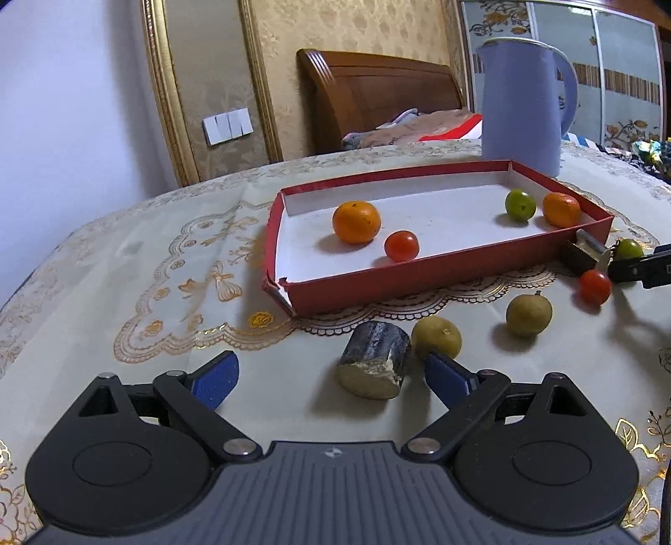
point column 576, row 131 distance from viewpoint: 229.9 centimeters
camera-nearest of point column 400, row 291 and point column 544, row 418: Point column 544, row 418
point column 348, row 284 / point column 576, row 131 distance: 367.8 centimeters
